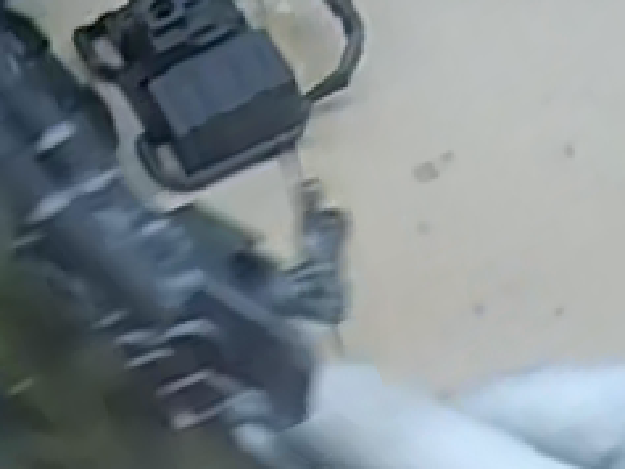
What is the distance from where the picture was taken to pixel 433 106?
1.464ft

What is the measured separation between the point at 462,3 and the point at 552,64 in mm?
35

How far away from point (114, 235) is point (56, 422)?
0.025 metres

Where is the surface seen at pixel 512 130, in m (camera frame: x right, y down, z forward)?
(0.059, -0.031, 0.444)

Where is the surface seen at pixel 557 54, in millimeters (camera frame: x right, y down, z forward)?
(75, -55, 461)

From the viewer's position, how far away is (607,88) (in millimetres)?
453

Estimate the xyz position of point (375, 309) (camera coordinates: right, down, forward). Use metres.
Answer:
(0.017, 0.021, 0.401)

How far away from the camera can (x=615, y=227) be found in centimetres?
42.4

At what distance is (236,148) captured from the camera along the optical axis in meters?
0.419

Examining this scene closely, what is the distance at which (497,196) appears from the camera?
1.409 ft

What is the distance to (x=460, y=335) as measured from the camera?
1.311 ft

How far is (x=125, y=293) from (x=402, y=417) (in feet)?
0.268

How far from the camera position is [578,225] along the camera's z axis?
0.424 m

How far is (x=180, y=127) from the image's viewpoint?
1.355 ft

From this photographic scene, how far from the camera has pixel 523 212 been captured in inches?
16.79
